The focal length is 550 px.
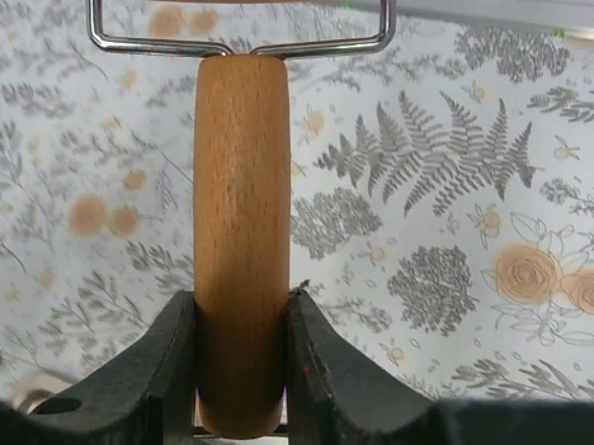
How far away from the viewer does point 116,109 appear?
51.1 centimetres

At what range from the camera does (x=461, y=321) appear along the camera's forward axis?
38.3 cm

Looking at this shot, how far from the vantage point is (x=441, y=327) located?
38.4 cm

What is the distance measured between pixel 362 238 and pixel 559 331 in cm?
14.2

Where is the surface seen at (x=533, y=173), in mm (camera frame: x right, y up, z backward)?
(165, 34, -401)

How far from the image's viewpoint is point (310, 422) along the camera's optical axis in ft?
0.264

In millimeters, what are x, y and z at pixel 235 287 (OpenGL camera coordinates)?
(-14, -15, -124)

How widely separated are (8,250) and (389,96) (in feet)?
1.218

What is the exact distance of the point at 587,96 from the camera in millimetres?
408

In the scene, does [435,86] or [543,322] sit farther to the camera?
[435,86]

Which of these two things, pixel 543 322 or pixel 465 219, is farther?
pixel 465 219

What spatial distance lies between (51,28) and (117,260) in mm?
282

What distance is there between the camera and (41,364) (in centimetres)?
45.1

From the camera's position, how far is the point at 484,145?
0.416 metres

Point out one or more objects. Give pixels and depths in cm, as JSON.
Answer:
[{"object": "handle", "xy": [240, 178], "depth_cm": 12.2}]

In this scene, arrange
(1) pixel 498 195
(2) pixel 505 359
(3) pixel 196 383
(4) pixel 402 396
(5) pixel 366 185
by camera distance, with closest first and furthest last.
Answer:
(4) pixel 402 396 → (3) pixel 196 383 → (2) pixel 505 359 → (1) pixel 498 195 → (5) pixel 366 185

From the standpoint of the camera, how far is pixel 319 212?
0.431 meters

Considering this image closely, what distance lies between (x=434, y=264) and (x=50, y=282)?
1.076 ft
